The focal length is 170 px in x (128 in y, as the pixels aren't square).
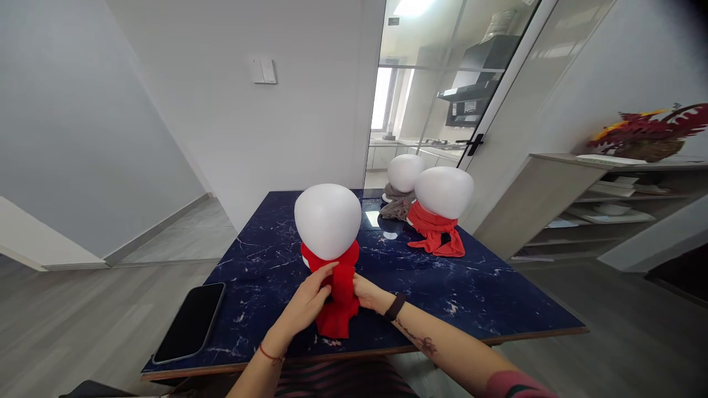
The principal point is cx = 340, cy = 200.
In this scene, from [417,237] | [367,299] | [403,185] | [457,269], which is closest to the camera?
[367,299]

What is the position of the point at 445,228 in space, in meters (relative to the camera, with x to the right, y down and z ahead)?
(0.349, 0.125, 0.568)

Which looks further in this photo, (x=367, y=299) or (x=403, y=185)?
(x=403, y=185)

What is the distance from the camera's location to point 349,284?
342 mm

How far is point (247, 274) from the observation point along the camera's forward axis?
1.491ft

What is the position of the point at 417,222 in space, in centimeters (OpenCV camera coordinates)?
(27.7, 10.7, 61.0)

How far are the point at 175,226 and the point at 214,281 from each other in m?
2.028

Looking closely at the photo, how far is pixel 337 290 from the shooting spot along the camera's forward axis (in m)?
0.337

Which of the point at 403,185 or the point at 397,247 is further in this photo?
the point at 403,185

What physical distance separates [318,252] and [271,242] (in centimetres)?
26.8

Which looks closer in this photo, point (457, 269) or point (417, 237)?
point (457, 269)

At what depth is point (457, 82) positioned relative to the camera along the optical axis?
72.56 inches

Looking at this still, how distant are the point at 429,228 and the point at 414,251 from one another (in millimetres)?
119

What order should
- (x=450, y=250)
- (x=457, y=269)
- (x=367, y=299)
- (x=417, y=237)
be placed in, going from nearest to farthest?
(x=367, y=299), (x=457, y=269), (x=450, y=250), (x=417, y=237)

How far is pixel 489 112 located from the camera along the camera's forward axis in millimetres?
987

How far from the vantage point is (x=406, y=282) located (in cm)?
42.9

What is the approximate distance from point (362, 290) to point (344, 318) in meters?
0.071

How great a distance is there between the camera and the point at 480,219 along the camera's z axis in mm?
1302

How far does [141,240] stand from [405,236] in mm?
2499

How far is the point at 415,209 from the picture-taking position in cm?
62.1

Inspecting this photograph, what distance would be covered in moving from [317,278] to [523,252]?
75.73 inches

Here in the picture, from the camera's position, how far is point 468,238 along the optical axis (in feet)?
1.949

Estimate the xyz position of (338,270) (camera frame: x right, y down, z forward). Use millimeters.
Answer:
(-3, 193, 350)
